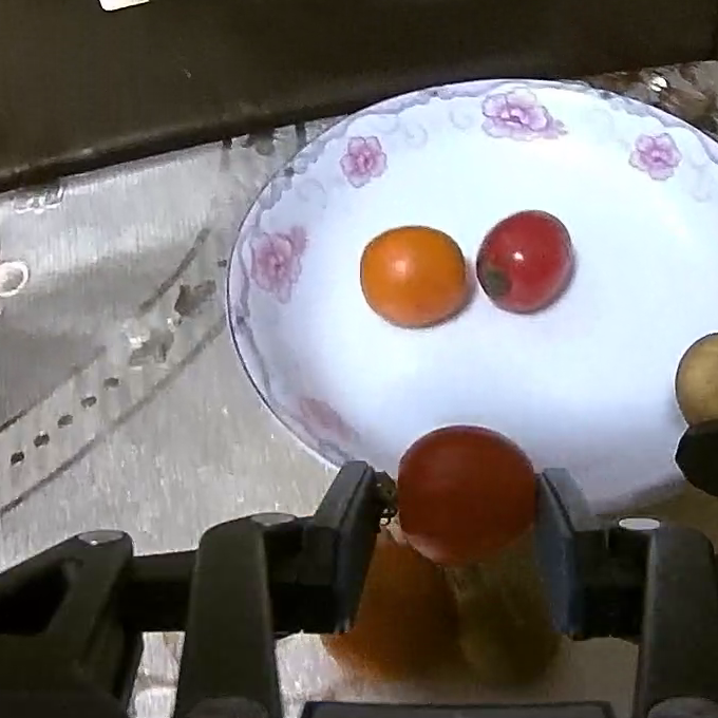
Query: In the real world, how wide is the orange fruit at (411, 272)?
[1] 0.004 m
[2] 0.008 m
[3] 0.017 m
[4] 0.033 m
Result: 4
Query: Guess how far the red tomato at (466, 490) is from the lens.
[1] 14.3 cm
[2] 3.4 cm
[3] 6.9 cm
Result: 1
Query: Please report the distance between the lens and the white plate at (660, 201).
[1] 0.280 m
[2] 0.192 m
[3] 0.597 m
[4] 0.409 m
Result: 1
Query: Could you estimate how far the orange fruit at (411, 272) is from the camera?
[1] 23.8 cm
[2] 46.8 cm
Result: 1
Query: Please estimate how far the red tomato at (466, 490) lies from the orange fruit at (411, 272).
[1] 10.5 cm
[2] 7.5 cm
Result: 1
